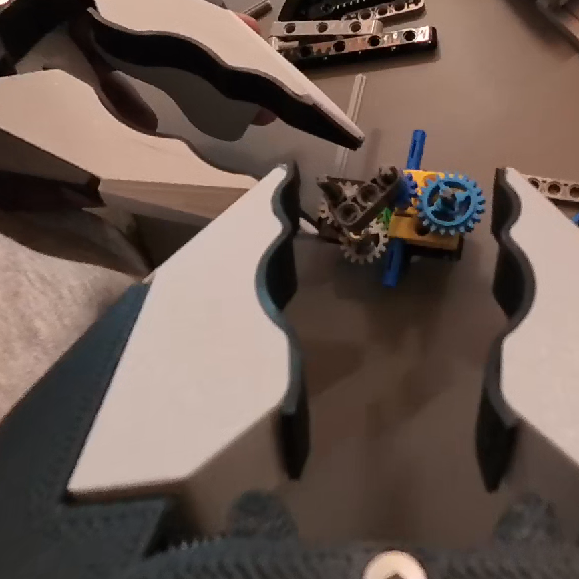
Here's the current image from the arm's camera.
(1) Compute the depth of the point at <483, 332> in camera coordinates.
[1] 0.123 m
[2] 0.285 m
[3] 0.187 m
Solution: [3] 0.187 m
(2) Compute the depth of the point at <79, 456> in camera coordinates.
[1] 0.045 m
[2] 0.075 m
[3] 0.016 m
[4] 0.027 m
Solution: [2] 0.075 m
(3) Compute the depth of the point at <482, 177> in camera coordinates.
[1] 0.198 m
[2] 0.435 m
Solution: [1] 0.198 m
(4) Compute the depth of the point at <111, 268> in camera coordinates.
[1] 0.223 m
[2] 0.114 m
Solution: [1] 0.223 m
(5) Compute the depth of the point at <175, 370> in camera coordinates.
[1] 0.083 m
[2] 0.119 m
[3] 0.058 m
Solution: [1] 0.083 m
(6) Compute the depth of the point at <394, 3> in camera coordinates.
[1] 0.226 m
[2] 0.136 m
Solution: [1] 0.226 m
